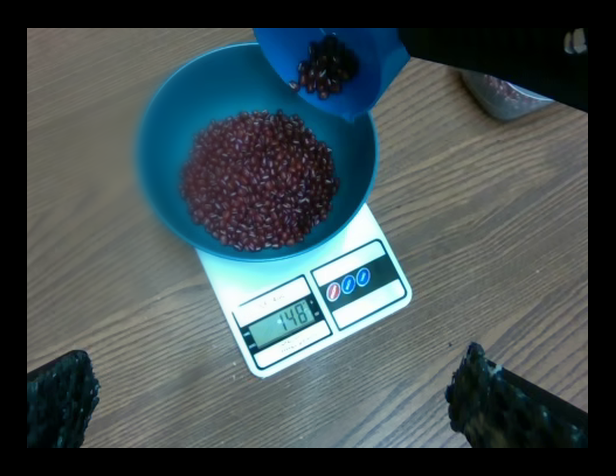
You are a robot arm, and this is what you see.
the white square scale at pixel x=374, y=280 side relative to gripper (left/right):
Right
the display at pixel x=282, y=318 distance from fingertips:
22.5 cm
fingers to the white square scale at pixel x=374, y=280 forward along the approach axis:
20.7 cm
